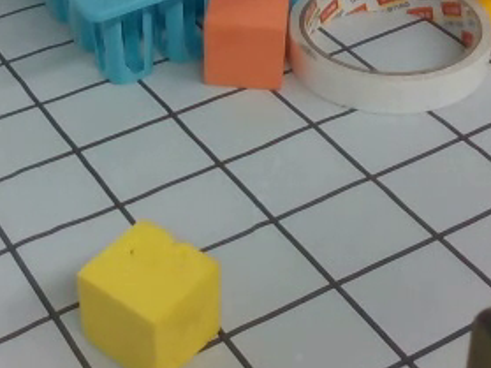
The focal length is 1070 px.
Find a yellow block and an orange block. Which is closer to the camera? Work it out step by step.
Yellow block: pixel (150, 286), depth ≈ 34.9 cm
Orange block: pixel (245, 22), depth ≈ 47.8 cm
Depths: 34.9 < 47.8
Closer to the camera: yellow block
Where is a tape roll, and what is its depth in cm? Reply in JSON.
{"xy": [351, 85], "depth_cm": 47.7}
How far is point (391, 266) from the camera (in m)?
0.401
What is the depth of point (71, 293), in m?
0.397
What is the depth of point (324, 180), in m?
0.442
